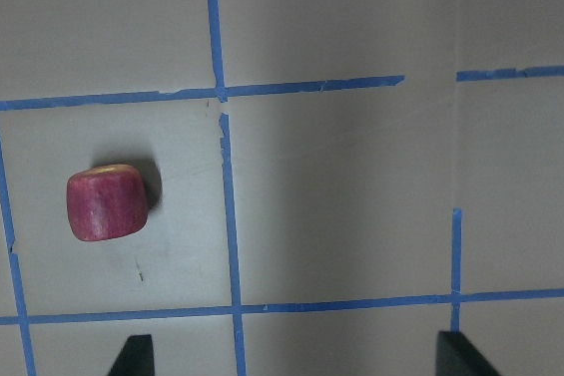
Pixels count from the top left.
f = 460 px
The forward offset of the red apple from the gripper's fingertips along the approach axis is 0.263 m.
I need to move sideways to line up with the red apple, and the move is 0.150 m to the left.
